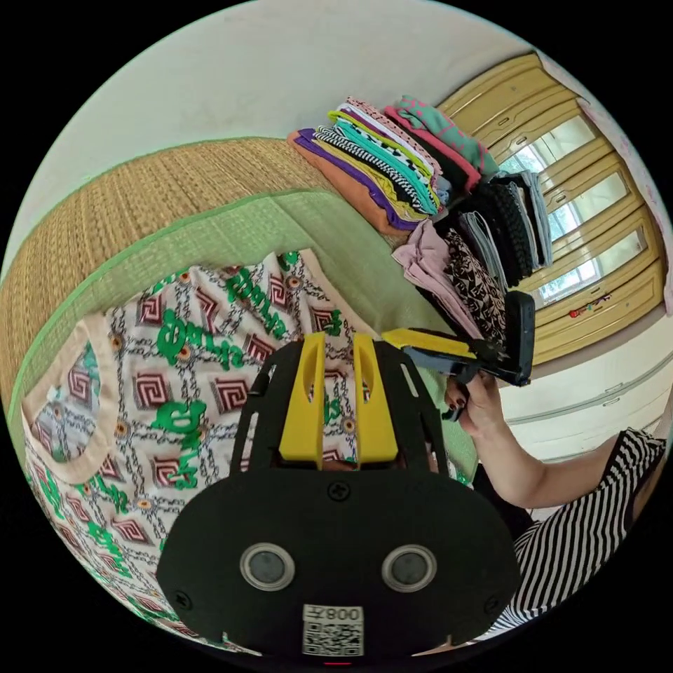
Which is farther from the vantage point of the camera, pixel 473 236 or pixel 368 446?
pixel 473 236

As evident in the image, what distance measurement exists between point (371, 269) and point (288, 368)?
0.853 ft

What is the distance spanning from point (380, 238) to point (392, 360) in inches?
13.64

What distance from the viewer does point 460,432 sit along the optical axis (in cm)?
28.9

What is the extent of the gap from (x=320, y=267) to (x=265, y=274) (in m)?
0.071

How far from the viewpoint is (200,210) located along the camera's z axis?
0.171 meters

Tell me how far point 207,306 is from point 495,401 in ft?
1.033

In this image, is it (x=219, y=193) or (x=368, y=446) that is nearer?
(x=368, y=446)

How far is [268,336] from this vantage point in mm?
182

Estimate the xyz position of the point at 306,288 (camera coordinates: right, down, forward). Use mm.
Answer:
(-38, -63, 216)

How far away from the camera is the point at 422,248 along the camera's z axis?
0.380 metres

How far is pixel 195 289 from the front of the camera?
0.149 metres

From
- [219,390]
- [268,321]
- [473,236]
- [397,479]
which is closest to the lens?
[397,479]

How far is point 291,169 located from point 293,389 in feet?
1.420

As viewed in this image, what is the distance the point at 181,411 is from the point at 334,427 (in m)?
0.135

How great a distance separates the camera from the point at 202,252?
0.163m

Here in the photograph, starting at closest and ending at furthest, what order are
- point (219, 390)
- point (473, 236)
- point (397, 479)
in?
point (397, 479) → point (219, 390) → point (473, 236)

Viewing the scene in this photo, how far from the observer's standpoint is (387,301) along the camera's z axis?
297mm

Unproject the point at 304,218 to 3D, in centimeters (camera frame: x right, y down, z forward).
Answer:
(-5.4, -19.0, 26.1)

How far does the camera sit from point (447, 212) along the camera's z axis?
51.9 centimetres

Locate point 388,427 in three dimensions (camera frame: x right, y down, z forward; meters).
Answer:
(0.018, 0.032, 0.070)

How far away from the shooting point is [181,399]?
0.125 metres

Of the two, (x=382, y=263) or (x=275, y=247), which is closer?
(x=275, y=247)
